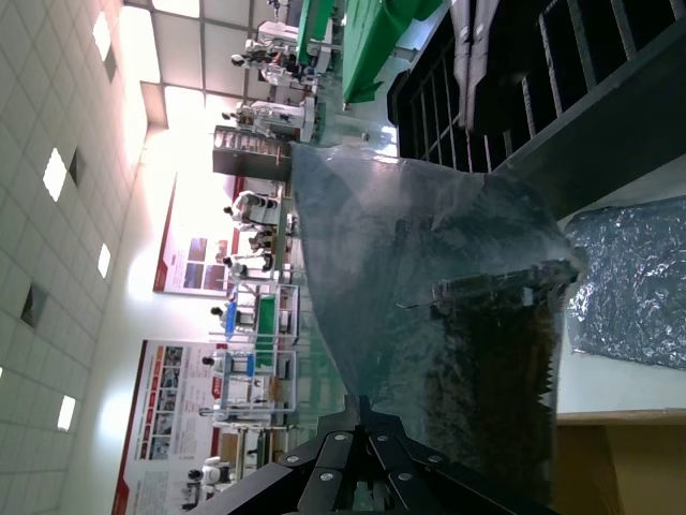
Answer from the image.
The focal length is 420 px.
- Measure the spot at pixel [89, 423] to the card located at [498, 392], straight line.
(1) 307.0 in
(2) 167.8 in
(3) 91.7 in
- 1
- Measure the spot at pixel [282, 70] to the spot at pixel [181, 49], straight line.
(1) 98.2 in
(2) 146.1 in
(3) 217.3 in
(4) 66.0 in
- 1
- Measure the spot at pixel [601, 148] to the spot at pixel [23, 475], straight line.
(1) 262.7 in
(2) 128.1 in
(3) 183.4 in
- 1
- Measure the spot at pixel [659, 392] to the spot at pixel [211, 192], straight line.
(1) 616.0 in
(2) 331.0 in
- 2
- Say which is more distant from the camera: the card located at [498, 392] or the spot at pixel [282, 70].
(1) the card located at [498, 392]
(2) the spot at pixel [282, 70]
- 2
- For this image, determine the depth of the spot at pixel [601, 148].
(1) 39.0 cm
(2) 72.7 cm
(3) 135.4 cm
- 1
